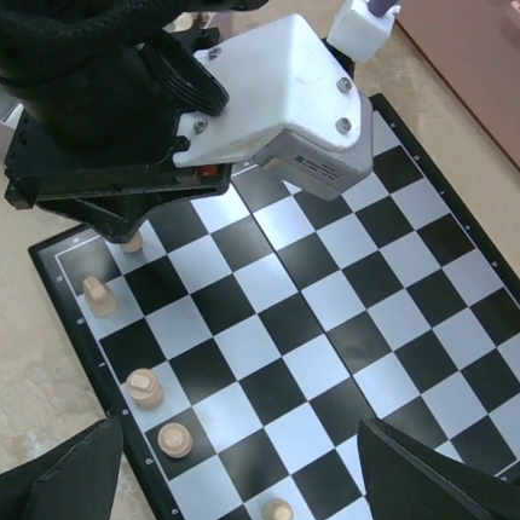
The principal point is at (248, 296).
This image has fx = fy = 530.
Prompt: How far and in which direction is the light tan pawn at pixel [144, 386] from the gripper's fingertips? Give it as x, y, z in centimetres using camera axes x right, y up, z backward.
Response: (-5.6, -1.4, -14.9)

